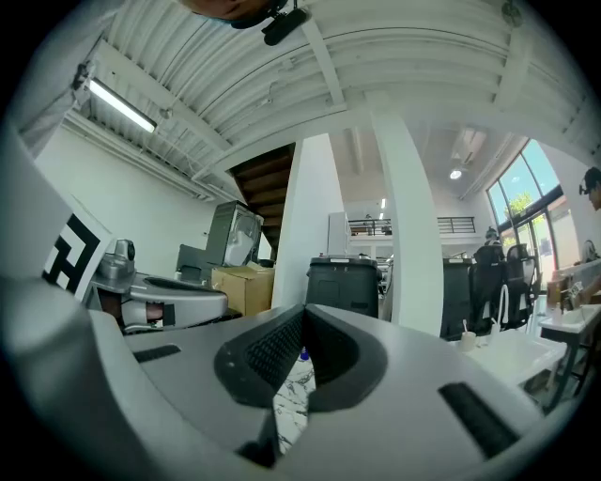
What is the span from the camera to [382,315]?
110.9cm

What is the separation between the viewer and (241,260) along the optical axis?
171.0 cm

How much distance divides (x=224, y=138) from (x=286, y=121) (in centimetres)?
110.9

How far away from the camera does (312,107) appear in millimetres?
1241

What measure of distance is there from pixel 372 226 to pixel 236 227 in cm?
534.6

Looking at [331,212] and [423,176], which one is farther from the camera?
[331,212]

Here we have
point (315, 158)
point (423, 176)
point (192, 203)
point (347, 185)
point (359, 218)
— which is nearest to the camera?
point (423, 176)

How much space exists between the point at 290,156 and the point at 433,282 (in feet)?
6.543

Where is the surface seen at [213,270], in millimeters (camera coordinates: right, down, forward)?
(-817, 301, 1124)

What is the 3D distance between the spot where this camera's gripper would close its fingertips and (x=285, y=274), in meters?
1.024

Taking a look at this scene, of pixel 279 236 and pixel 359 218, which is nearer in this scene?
pixel 279 236

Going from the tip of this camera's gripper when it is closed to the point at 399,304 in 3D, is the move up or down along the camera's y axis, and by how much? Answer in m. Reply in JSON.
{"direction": "down", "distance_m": 0.261}

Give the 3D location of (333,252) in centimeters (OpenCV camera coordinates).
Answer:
(43.4, 23.8, 210.9)

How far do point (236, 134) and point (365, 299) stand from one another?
2.480 meters

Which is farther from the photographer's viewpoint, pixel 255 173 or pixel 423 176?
pixel 255 173

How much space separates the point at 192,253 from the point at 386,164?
11.446 feet

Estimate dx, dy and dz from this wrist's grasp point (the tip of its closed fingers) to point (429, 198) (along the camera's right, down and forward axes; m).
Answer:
(0.663, -0.253, 0.488)

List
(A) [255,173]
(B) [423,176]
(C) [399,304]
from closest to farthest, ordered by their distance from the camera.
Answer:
(C) [399,304], (B) [423,176], (A) [255,173]

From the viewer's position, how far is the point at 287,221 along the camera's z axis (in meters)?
1.205

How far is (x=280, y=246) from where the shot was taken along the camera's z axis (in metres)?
1.163

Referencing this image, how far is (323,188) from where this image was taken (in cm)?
208.7

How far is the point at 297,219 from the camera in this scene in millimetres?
1281

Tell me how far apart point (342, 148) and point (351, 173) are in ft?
3.392

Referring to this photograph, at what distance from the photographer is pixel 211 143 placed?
157.3cm

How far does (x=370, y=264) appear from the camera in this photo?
3.037ft

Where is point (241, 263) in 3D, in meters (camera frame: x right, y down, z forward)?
(-0.808, 0.345, 1.707)

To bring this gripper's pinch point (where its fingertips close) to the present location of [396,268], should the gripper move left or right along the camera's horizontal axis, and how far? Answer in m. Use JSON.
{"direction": "right", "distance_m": 0.496}
